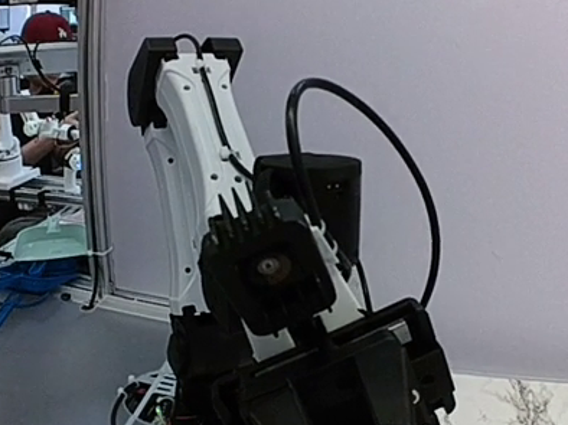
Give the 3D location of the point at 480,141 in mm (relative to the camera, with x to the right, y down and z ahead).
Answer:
(251, -92, 600)

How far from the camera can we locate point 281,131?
0.643 m

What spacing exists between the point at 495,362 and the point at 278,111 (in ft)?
1.624

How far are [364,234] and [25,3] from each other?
0.661 metres

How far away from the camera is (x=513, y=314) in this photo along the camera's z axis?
2.190 ft

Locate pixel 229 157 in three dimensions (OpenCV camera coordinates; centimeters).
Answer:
(-4.2, -4.3, 38.4)

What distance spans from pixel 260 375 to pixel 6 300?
2.191 feet

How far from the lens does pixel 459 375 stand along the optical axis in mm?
636

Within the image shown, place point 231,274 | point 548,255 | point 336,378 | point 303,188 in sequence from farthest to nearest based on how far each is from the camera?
point 548,255, point 303,188, point 336,378, point 231,274

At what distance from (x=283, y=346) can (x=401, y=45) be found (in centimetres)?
47.6

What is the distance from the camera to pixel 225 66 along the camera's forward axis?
43.1 cm

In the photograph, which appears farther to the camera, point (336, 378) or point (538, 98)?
point (538, 98)

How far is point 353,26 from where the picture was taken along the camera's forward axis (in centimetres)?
58.2

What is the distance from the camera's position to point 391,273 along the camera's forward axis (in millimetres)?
680

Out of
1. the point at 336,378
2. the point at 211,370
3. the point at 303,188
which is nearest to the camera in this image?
the point at 336,378

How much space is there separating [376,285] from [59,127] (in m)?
0.887

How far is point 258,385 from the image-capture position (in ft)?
0.634

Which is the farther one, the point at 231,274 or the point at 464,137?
the point at 464,137

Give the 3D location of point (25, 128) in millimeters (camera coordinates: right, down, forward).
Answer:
(-656, -218, 1137)

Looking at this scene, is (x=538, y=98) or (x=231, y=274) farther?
(x=538, y=98)

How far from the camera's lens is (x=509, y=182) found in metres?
0.609

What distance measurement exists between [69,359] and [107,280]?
18.0 cm

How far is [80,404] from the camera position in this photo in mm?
531
